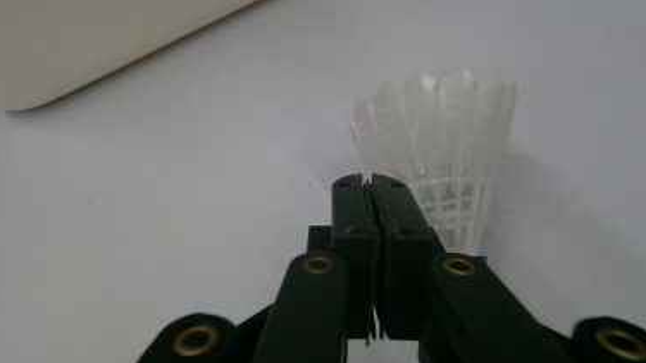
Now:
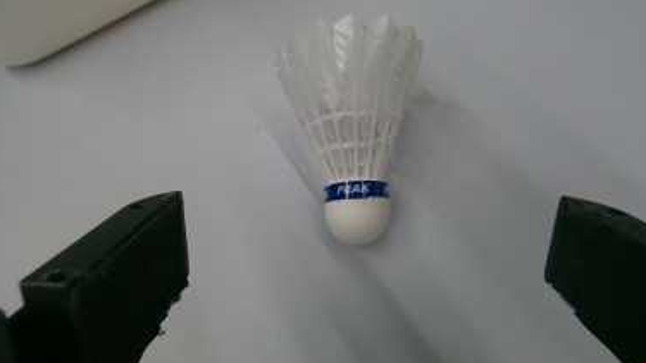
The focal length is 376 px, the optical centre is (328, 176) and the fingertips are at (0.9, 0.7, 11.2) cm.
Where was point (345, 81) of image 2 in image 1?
[450, 143]
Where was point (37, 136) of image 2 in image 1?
[43, 192]
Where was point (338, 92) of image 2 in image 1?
[441, 154]
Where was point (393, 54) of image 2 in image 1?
[499, 113]
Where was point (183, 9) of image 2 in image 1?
[210, 51]
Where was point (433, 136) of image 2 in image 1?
[511, 196]
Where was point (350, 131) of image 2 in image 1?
[453, 199]
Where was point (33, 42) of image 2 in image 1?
[45, 85]
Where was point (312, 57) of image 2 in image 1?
[411, 114]
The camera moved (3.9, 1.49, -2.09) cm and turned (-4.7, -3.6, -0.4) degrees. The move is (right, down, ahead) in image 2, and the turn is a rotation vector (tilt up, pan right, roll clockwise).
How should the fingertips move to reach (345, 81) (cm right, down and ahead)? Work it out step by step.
Same point in image 1: (450, 143)
Lens distortion: small
Corrected for the turn = (450, 143) rotated by (4.7, 3.6, 0.4) degrees = (479, 111)
Disparity in x = 479 - 345 = 134 px
Pixels from centre = 479 - 328 = 151 px
Depth = (focal length · move right - pixels from centre · move ahead) / disparity = (376 · 3.9 - 151 · (-2.09)) / 134 = (1466.4 - (-315.59)) / 134 = 1781.99 / 134 = 13.3 cm
Right of the camera = (x - centre x) · depth / focal length = (345 - 328) · 13.3 / 376 = 0.6 cm
Down from the camera = (y - centre y) · depth / focal length = (81 - 176) · 13.3 / 376 = -3.4 cm
Offset = (right, down, depth) - fingertips = (0.6, -3.4, 13.3) - (0.9, 0.7, 11.2) = (-0.3, -4.1, 2.1) cm
Would closing now pinch that exact spot? no
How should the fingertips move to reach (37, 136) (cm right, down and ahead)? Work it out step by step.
Same point in image 1: (43, 192)
Lens distortion: small
Corrected for the turn = (43, 192) rotated by (4.7, 3.6, 0.4) degrees = (79, 159)
Disparity in x = 79 - 37 = 42 px
Pixels from centre = 79 - 328 = -249 px
Depth = (focal length · move right - pixels from centre · move ahead) / disparity = (376 · 3.9 - (-249) · (-2.09)) / 42 = (1466.4 - 520.41) / 42 = 945.99 / 42 = 22.5 cm
Right of the camera ≈ -17.6 cm
Down from the camera ≈ -2.4 cm
Offset = (right, down, depth) - fingertips = (-17.6, -2.4, 22.5) - (0.9, 0.7, 11.2) = (-18.5, -3.1, 11.3) cm
Would closing now pinch that exact spot? no
